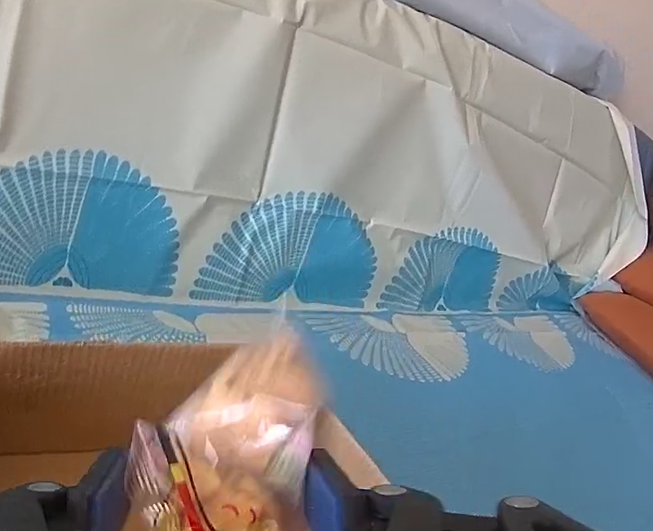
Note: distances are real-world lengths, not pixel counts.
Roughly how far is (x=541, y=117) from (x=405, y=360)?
21.16 inches

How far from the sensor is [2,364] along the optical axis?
0.350 meters

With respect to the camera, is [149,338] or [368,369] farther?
[368,369]

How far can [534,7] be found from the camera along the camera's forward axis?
1.006 metres

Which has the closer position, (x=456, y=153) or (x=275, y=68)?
(x=275, y=68)

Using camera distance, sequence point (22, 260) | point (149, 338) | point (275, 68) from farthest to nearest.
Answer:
point (275, 68) → point (149, 338) → point (22, 260)

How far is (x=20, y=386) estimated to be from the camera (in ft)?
1.202

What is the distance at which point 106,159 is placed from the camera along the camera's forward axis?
1.978 ft

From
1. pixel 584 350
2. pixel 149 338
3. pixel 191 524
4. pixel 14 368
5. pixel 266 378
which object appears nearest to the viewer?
pixel 191 524

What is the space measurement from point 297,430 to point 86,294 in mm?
561

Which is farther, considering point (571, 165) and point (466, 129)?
point (571, 165)

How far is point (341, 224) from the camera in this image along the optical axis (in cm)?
81.0

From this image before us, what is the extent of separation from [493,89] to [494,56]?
0.180 ft

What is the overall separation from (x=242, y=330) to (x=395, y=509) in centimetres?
63.1

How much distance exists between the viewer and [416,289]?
0.939 meters

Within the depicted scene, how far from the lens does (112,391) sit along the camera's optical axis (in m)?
0.409

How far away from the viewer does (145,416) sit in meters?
0.437

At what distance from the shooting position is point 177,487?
0.130m

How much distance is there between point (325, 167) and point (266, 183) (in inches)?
3.45

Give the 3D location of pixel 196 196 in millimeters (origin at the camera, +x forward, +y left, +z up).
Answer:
(680, 147, 80)

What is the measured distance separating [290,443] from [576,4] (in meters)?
1.329

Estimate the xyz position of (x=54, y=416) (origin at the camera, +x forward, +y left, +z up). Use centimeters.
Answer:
(39.4, 19.4, -10.8)

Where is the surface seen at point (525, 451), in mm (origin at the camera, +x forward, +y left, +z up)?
(703, -255, -223)
